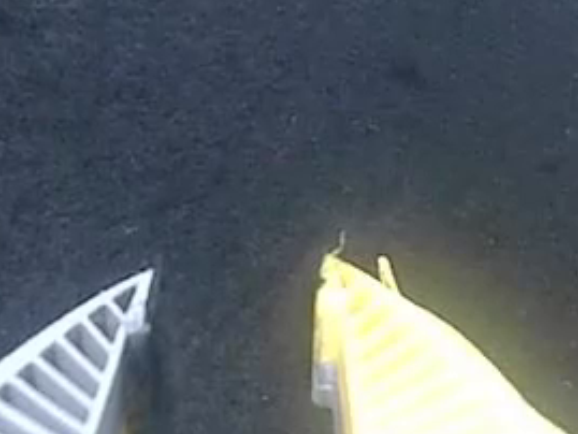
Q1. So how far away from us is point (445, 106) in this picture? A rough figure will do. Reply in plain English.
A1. Somewhere near 12 inches.

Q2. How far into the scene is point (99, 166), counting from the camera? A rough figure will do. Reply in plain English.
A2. Estimated at 10 inches.

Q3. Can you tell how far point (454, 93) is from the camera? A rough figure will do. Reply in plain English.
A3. It's about 12 inches away.

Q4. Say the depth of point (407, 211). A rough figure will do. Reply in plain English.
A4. Maybe 11 inches.

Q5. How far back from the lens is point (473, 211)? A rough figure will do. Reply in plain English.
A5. 11 inches from the camera.

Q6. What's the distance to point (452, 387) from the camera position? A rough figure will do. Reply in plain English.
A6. Somewhere near 4 inches.

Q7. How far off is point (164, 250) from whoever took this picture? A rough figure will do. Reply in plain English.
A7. 10 inches, roughly.

